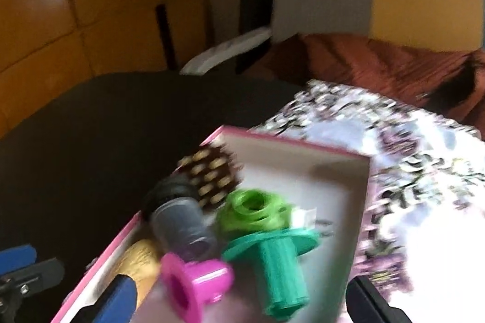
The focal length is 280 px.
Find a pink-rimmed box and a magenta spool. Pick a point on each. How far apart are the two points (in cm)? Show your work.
Pink-rimmed box: at (343, 244), depth ≈ 23.3 cm
Magenta spool: at (196, 284), depth ≈ 17.7 cm
Difference in the image plane ≈ 11.9 cm
Depth difference = 23.3 - 17.7 = 5.6 cm
Distance = √(difference in the image plane² + depth difference²) = √(11.9² + 5.6²) = 13.2 cm
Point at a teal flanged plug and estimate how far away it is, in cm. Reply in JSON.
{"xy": [280, 267], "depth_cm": 18.6}
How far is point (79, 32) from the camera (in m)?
0.761
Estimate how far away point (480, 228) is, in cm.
22.3
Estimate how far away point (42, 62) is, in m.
0.691
